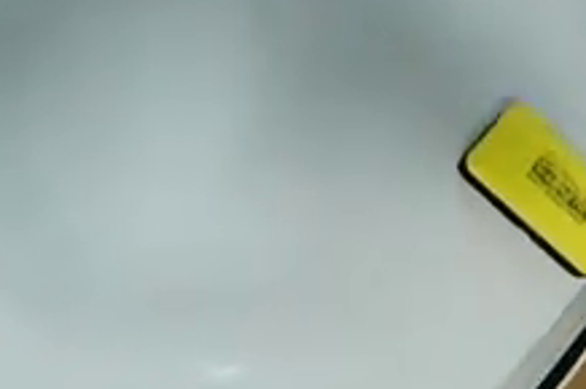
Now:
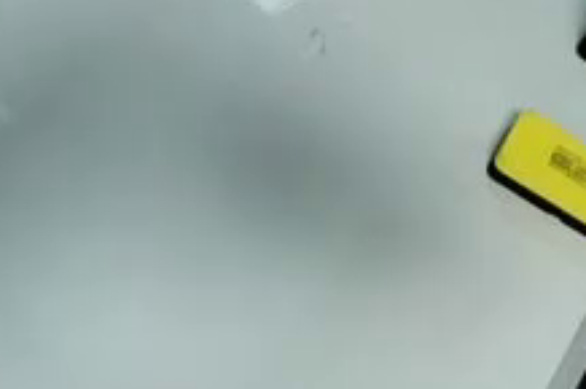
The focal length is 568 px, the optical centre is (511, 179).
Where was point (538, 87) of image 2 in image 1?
[543, 71]
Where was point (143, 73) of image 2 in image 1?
out of view
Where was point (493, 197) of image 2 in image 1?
[461, 196]
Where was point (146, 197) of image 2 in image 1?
[82, 137]
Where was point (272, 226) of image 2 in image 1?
[205, 192]
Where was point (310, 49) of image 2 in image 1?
out of view
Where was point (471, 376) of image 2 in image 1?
out of view
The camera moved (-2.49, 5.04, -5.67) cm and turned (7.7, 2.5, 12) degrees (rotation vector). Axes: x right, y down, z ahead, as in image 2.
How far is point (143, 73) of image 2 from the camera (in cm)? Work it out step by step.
In image 1: out of view, so can't triangulate
Depth ≈ 32.1 cm
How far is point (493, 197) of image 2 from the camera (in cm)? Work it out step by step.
In image 1: (461, 196)
Lens distortion: small
Without the rotation = (461, 196) rotated by (-7.7, -2.5, -12) degrees = (448, 286)
Disparity in y = 286 - 197 = 89 px
Pixels from centre = 286 - 179 = 107 px
Depth = (focal length · move down - pixels from centre · move ahead) / disparity = (568 · 5.04 - 107 · (-5.67)) / 89 = (2862.72 - (-606.69)) / 89 = 3469.41 / 89 = 39.0 cm
